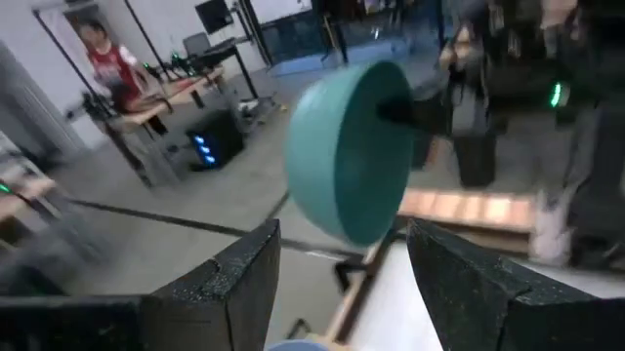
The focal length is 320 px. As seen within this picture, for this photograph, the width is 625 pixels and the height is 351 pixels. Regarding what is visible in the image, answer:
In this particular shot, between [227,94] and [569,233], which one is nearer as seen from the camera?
[569,233]

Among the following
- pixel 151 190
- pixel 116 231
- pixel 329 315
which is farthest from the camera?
pixel 151 190

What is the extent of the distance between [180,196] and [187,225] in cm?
65.5

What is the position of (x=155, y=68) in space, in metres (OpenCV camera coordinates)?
(-2.004, -1.378, 3.934)

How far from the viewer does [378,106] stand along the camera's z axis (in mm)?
293

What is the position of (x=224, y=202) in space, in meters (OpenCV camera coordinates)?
(-0.858, 0.224, 2.967)

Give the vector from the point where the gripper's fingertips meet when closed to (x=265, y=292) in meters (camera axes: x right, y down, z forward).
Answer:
(-0.024, 0.012, -0.025)

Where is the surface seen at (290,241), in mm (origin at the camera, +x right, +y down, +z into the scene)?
(-174, 436, 2194)

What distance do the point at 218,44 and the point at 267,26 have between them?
120.8 cm

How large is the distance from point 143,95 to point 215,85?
93.1 cm

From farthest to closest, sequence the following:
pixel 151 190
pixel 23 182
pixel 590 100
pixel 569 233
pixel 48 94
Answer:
pixel 48 94, pixel 151 190, pixel 23 182, pixel 569 233, pixel 590 100

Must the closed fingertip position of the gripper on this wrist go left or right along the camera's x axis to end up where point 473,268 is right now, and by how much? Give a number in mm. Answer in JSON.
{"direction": "right", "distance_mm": 25}

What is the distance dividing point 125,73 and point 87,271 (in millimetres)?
2051

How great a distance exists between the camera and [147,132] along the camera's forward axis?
3257 mm

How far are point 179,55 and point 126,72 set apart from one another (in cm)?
78.9

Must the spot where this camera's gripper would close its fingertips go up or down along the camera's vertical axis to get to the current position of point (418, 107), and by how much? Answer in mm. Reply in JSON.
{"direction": "up", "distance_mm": 80}

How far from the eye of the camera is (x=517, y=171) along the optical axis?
6.420 feet

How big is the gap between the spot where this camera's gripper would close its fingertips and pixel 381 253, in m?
0.644

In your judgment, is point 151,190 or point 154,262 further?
point 151,190

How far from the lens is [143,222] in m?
3.185

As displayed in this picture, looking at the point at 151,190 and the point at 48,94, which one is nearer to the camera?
the point at 151,190

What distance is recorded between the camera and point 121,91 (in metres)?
3.332

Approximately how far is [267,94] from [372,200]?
4981 millimetres

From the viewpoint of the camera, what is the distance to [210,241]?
2.534 m

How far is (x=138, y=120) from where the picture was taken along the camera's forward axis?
302.3cm

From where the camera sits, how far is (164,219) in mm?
3097

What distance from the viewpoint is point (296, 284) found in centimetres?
185.5
